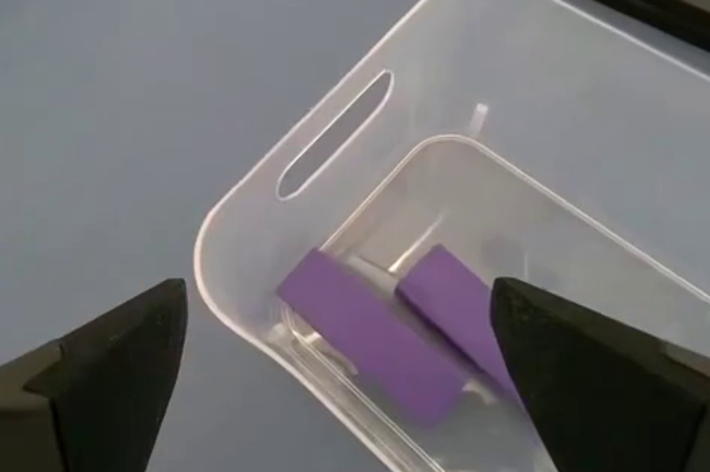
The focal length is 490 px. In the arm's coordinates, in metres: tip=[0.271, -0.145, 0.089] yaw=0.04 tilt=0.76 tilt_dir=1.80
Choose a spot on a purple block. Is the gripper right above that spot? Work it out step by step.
Purple block: at (417, 372)
Going straight down, the gripper lands at: (354, 343)
Offset right in the picture: about 0.022 m
Offset up in the picture: about -0.011 m
Picture right, in the arm's axes = (cos(yaw), sin(yaw)) = (cos(0.04), sin(0.04)) = (0.999, 0.040)
Picture up, in the arm's axes = (-sin(yaw), cos(yaw)) = (-0.040, 0.999)
Move = offset right * picture right + offset up * picture up = 0.022 * (0.999, 0.040) + (-0.011) * (-0.040, 0.999) = (0.022, -0.010) m
New position = tip + move = (0.271, -0.145) + (0.022, -0.010) = (0.293, -0.155) m
Distance to move = sqrt(0.022^2 + (-0.010)^2) = 0.024 m
Lined up (within 0.02 m)? 0.024 >= 0.02, so no
